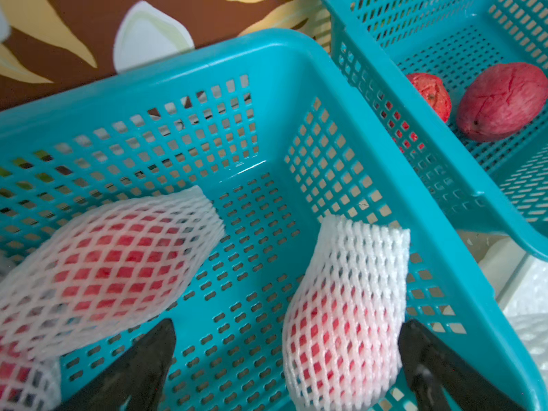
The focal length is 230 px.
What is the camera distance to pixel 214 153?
7.99 inches

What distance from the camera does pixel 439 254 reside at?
0.120 metres

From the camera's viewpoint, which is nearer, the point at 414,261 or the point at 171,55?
the point at 414,261

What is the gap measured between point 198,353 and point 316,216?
14.6 centimetres

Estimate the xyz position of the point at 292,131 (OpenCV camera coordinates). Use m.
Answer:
(0.017, -0.060, 0.201)

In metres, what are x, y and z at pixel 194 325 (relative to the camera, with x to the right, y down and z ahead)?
(-0.065, 0.093, 0.197)

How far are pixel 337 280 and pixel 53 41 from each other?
0.737ft

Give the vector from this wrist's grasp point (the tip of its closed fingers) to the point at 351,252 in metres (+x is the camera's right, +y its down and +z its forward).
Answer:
(0.040, -0.023, 0.040)

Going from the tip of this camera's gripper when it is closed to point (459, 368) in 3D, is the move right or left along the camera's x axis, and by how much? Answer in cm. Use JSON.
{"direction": "right", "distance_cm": 4.8}

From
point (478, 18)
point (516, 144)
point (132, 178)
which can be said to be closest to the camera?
point (132, 178)

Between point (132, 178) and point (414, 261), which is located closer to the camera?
point (414, 261)

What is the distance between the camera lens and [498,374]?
0.112 metres

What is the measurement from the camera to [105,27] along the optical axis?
0.160 m

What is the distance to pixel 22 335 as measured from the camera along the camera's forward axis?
0.132m

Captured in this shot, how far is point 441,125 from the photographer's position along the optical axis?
141mm

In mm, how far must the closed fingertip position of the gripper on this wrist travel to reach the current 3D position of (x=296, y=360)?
60

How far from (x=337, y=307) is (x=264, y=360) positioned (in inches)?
3.92

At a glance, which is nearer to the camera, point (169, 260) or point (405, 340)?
point (405, 340)

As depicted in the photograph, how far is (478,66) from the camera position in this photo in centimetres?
29.8

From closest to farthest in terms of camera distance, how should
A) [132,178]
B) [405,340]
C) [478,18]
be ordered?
[405,340], [132,178], [478,18]

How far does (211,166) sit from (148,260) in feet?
0.304

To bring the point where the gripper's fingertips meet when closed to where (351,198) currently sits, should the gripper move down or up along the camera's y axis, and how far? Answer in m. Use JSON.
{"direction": "up", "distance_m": 0.054}

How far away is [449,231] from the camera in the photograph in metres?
0.121

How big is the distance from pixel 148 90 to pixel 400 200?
161 mm

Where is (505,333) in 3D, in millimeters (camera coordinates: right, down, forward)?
(117, 61, 109)

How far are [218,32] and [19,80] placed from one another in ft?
0.460

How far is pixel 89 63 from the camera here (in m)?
0.173
